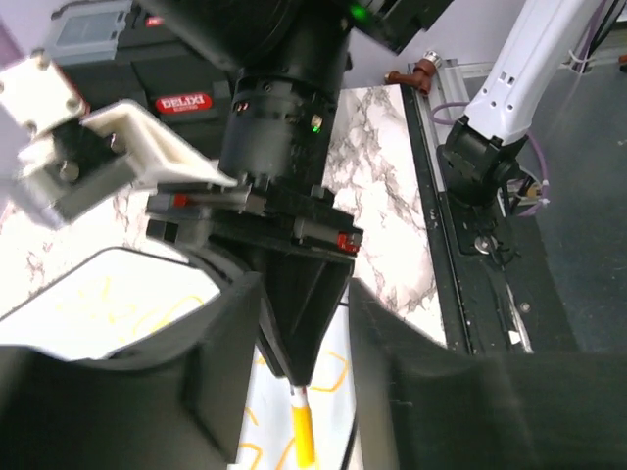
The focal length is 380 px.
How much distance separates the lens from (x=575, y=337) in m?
0.46

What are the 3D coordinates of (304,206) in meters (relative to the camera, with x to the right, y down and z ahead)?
(-0.006, -0.016, 0.180)

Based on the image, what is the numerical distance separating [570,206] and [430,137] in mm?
235

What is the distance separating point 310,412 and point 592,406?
0.23 m

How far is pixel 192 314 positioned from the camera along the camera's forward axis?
3.94 inches

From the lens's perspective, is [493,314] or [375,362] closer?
[375,362]

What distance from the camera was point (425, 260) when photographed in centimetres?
53.7

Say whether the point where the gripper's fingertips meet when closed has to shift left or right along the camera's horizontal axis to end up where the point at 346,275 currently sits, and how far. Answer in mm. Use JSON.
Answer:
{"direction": "right", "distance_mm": 24}

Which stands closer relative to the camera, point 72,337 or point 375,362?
point 375,362

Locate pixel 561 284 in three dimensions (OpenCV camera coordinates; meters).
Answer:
(0.321, 0.059, 0.496)

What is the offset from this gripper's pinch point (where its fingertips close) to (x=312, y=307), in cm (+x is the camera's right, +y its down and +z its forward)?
(0.4, 2.0, 6.8)

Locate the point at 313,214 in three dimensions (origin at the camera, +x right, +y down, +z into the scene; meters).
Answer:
(-0.001, -0.012, 0.187)

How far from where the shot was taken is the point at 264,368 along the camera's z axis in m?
0.39

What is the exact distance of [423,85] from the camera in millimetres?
689

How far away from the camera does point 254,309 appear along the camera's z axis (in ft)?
0.42

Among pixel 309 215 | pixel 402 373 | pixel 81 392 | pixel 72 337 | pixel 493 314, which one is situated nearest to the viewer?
pixel 81 392

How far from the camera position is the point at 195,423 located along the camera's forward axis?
68 millimetres

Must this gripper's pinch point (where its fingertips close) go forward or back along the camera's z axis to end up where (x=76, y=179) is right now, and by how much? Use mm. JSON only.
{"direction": "back", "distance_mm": 22}

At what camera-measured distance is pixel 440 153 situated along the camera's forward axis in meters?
0.62

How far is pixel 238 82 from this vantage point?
197mm

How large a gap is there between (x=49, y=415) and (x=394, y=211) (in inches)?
22.41

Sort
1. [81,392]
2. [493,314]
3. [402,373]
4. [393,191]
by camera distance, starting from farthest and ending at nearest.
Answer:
[393,191] → [493,314] → [402,373] → [81,392]

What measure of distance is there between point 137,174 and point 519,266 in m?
0.50

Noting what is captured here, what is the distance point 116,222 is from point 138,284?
0.597 feet

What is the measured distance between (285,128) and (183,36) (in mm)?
59

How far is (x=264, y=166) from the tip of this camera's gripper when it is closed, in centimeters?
6.6

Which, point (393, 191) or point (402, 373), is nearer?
point (402, 373)
